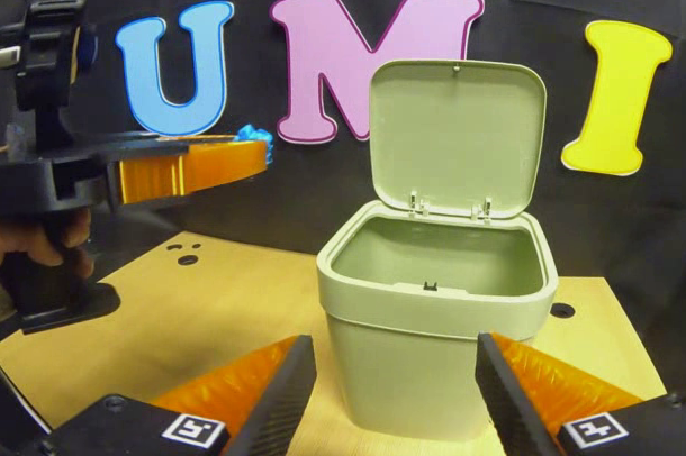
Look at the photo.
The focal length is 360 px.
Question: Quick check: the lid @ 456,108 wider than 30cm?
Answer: no

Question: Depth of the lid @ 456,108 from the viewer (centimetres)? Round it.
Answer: 36cm or so.

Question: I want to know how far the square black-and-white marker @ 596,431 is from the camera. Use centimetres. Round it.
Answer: About 6cm.

